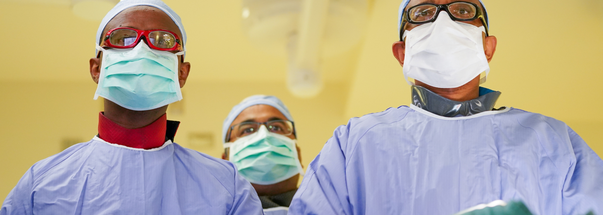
Actual length of the black-framed eyeglasses @ (x=255, y=126), please. [meters] Number only.
0.17
How wide should I open the fingers to get around the light blue surgical cap @ (x=252, y=103) in meters? Number only.
0.16
